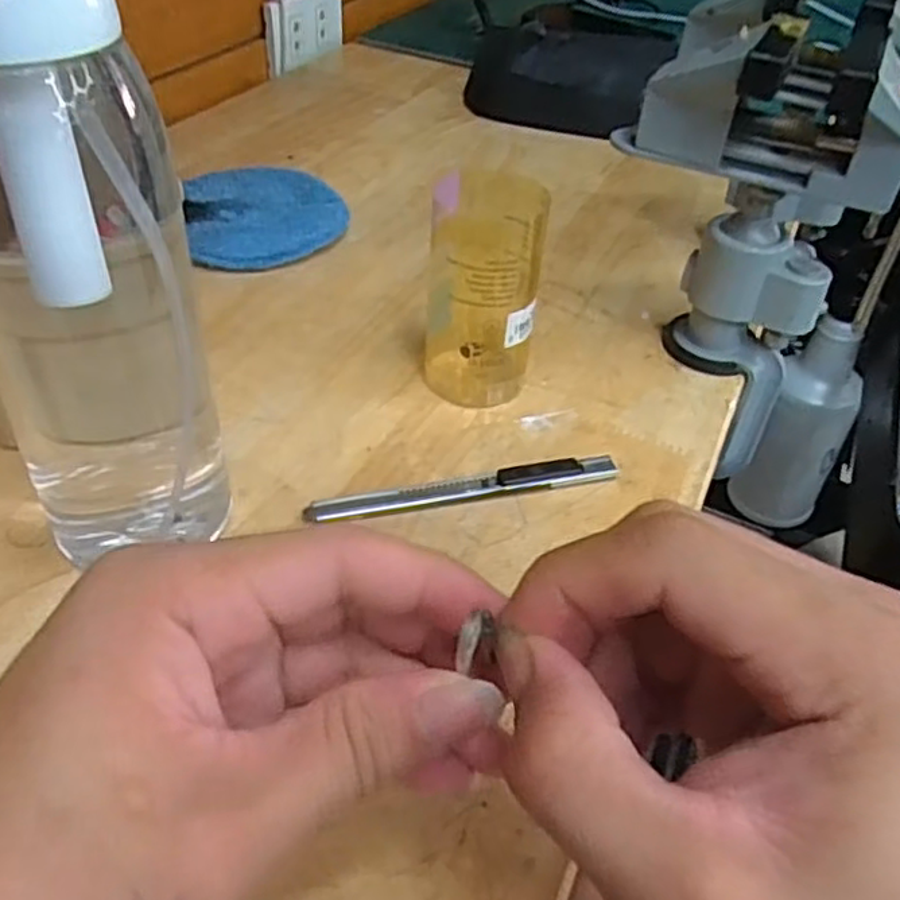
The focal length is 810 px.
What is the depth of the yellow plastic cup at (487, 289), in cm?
37.6
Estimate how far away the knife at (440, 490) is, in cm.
34.2
